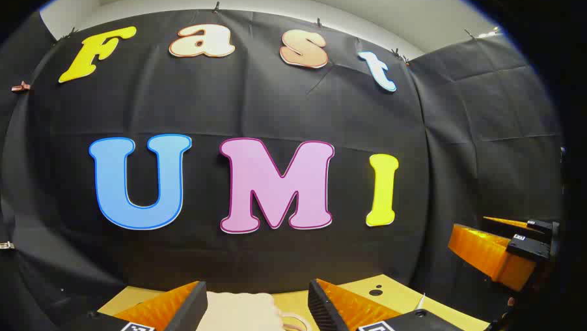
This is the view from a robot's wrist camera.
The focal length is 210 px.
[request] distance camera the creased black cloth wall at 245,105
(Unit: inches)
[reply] approximately 23.4 in
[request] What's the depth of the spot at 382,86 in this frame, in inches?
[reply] approximately 31.4 in
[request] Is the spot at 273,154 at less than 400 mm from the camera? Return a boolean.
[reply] false
